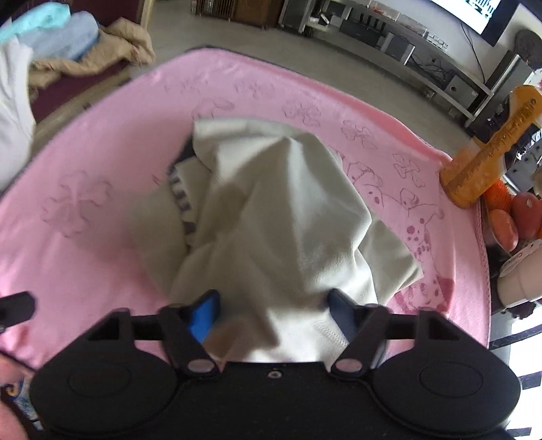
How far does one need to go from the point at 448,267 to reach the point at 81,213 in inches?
16.97

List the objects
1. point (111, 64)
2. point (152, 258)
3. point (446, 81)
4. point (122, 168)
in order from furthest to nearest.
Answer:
point (446, 81)
point (111, 64)
point (122, 168)
point (152, 258)

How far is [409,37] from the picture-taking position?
1.293 m

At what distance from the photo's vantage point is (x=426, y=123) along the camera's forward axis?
1.354m

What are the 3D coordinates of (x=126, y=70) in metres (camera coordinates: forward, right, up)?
(0.324, -0.269, 0.294)

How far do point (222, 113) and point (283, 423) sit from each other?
0.342 meters

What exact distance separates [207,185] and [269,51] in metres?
1.580

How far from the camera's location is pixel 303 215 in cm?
16.1

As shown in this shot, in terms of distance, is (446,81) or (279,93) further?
(446,81)

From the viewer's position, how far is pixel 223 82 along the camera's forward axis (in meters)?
0.352

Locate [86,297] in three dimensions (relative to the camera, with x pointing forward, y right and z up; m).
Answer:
(0.166, -0.161, -0.054)

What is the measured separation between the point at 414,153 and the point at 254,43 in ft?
5.126

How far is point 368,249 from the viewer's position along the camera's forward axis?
0.251 meters

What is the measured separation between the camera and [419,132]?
1.247 meters

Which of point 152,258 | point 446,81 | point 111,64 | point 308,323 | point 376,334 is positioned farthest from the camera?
point 446,81

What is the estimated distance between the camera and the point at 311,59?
1.383 meters

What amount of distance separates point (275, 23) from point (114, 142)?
2135 mm

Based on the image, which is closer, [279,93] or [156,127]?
[156,127]

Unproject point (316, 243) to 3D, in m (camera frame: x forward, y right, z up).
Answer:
(0.148, 0.024, -0.005)

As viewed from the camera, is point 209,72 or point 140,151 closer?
point 140,151

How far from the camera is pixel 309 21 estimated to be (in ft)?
4.826

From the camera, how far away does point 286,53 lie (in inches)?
53.12

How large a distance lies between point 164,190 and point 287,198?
10.4 cm
